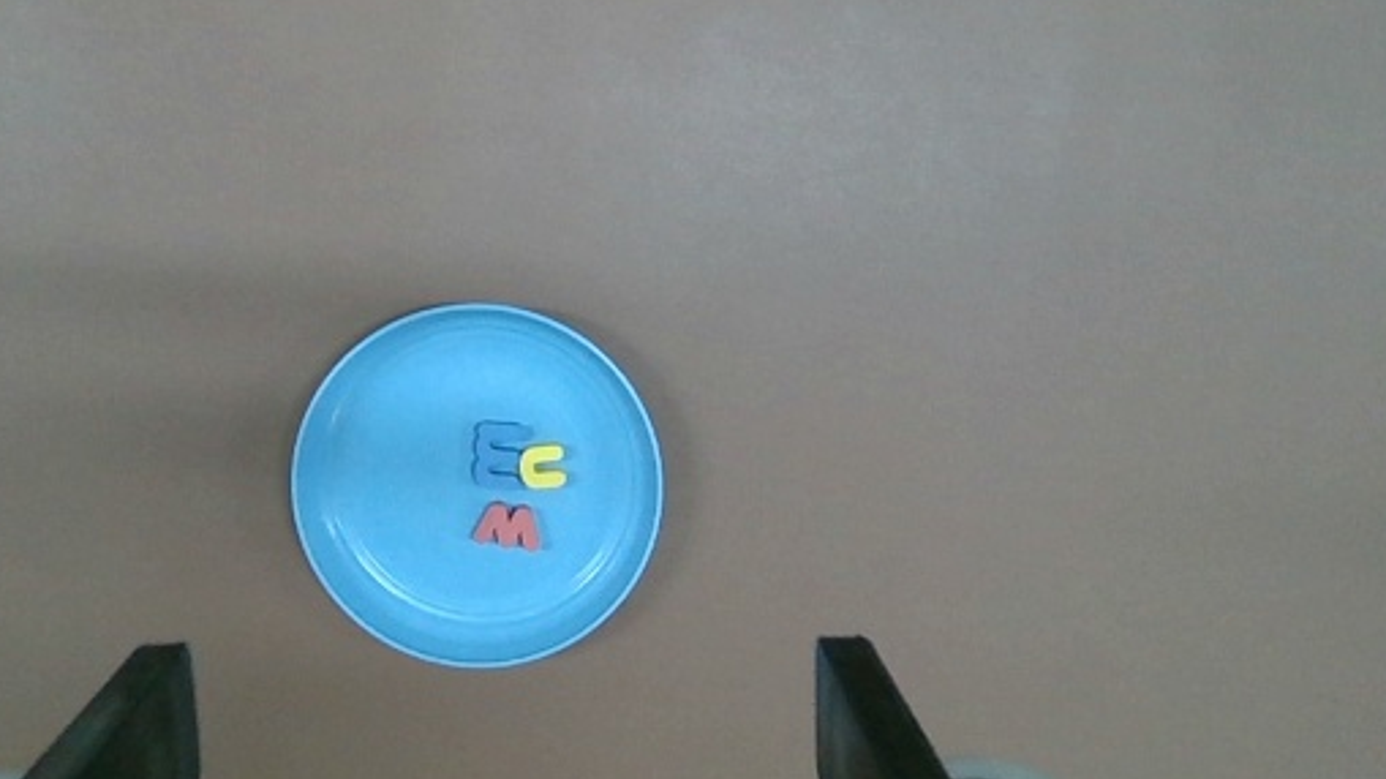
what depth is the blue plate at
Report lengths in centimetres. Format: JSON

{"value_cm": 57.5}

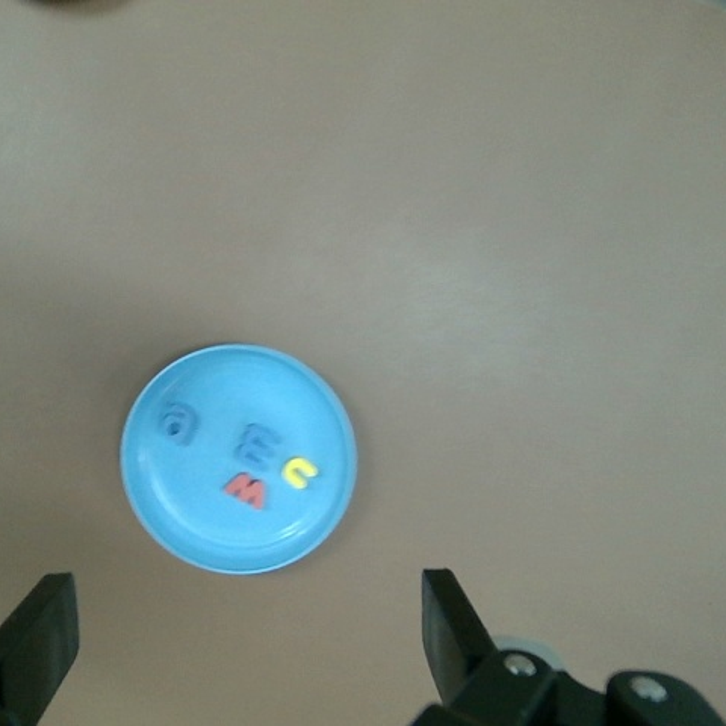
what depth is the blue plate at
Report lengths in centimetres. Format: JSON

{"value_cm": 51.0}

